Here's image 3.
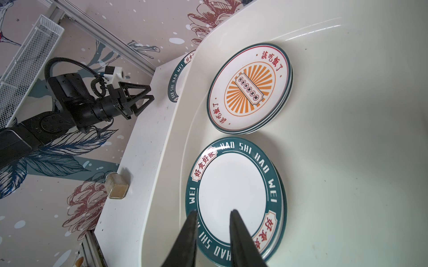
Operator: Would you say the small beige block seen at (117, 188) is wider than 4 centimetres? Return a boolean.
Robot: true
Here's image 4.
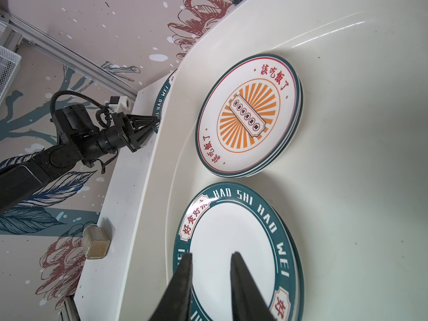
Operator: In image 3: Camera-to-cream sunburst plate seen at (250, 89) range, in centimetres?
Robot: approximately 29.8 centimetres
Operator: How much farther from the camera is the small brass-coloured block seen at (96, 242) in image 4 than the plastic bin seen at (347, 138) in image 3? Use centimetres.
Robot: 29.5 centimetres
